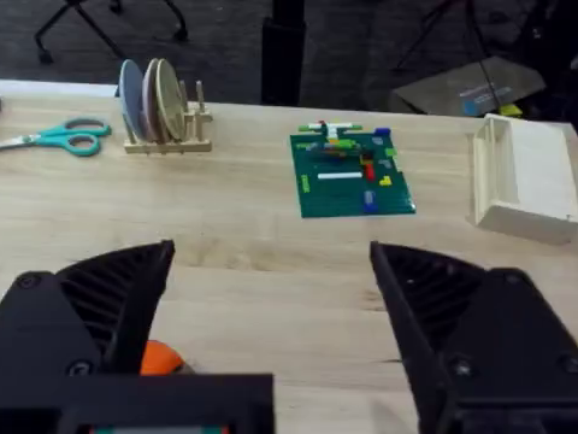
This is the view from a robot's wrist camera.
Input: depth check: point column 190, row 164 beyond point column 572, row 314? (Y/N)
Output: Y
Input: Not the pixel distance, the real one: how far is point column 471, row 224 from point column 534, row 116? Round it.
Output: They're about 171 centimeters apart.
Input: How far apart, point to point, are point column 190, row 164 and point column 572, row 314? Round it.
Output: About 54 centimeters, straight-line.
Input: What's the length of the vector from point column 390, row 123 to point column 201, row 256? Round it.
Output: Approximately 39 centimeters.
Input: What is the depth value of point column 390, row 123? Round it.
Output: I'd say 73 centimeters.
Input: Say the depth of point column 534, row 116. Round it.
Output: Estimated at 203 centimeters.
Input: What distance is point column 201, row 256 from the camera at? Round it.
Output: Roughly 56 centimeters.
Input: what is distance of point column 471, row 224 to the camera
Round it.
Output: Estimated at 62 centimeters.
